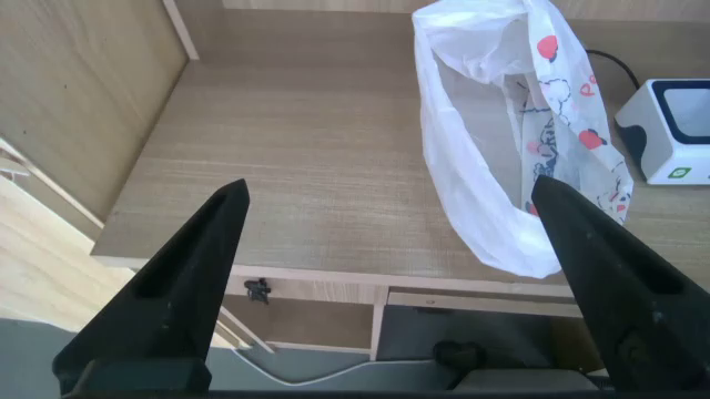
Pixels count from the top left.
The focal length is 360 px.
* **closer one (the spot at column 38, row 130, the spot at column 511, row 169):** the spot at column 38, row 130
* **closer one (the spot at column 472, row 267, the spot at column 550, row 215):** the spot at column 550, row 215
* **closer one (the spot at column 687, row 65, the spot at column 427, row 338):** the spot at column 687, row 65
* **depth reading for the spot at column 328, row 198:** 16.7 inches
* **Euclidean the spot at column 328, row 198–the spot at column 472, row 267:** 6.8 inches
